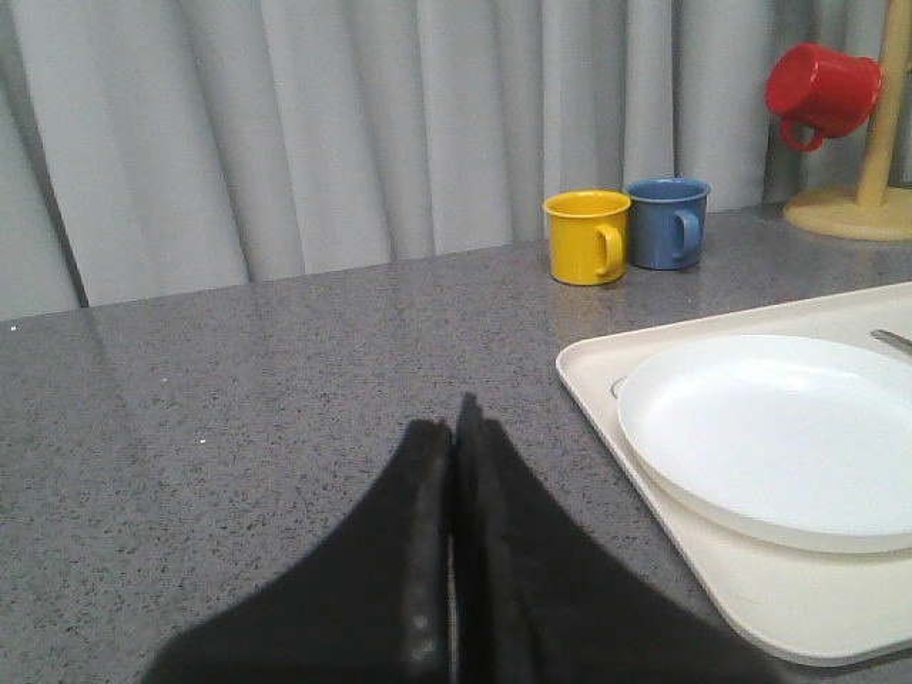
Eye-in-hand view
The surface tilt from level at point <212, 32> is 89°.
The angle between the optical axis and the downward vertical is 63°.
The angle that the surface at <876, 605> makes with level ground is 1°.
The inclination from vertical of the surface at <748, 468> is 89°.
